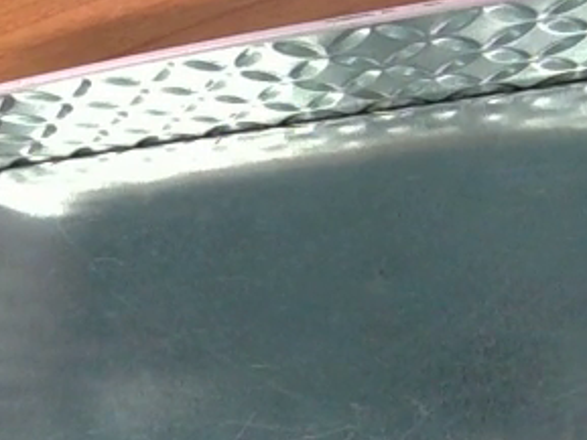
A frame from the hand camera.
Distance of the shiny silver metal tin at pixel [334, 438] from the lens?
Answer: 7 in.
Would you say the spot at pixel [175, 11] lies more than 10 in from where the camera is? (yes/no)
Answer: no
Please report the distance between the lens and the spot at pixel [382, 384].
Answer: The spot at pixel [382, 384] sits about 7 in away.
